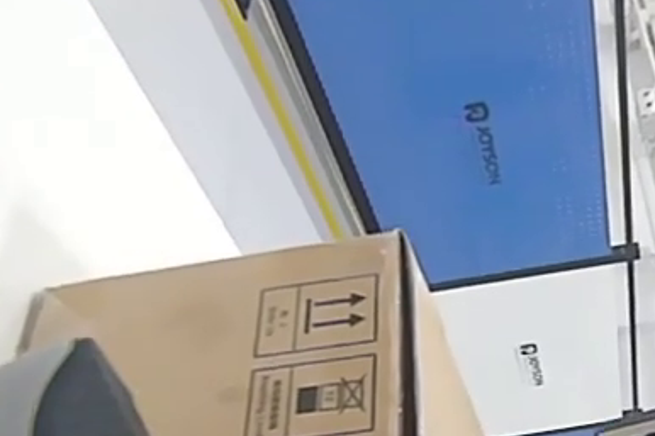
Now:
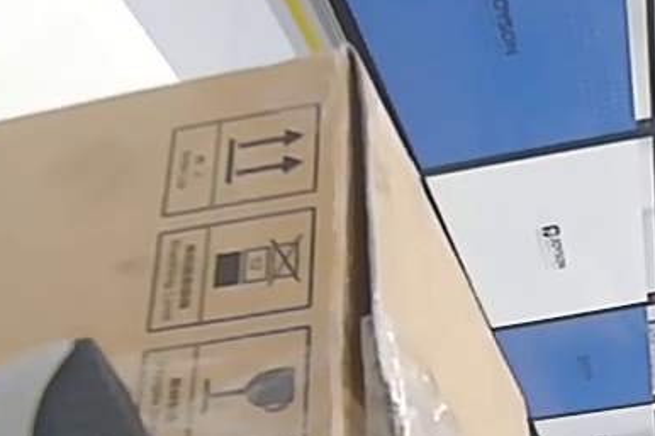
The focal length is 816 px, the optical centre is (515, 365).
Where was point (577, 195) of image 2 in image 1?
[557, 316]
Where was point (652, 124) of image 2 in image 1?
[627, 250]
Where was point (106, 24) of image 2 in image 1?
[175, 184]
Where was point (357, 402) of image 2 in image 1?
out of view
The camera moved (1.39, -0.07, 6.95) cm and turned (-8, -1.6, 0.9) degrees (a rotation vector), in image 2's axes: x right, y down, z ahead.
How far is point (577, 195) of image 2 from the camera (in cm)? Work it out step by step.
In image 1: (557, 316)
Lens distortion: small
Corrected for the turn = (557, 316) rotated by (8, 1.6, -0.9) degrees = (579, 199)
Shift in y = 199 − 195 = 4 px, too small to triangulate
Estimated depth ≈ 371.7 cm
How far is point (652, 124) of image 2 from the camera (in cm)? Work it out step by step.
In image 1: (627, 250)
Lens distortion: small
Corrected for the turn = (627, 250) rotated by (8, 1.6, -0.9) degrees = (651, 128)
Shift in y = 128 − 124 = 4 px, too small to triangulate
Estimated depth ≈ 334.9 cm
